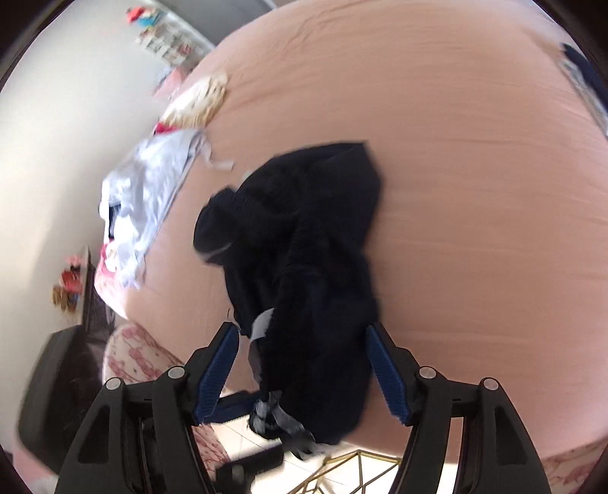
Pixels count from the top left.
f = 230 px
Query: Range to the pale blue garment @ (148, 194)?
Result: Maybe 33.6 cm.
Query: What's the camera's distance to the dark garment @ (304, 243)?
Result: 12.5 cm from the camera.
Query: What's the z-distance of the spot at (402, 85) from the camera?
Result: It's roughly 16.7 cm from the lens.
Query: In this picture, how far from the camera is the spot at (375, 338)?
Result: Looks like 10.3 cm.
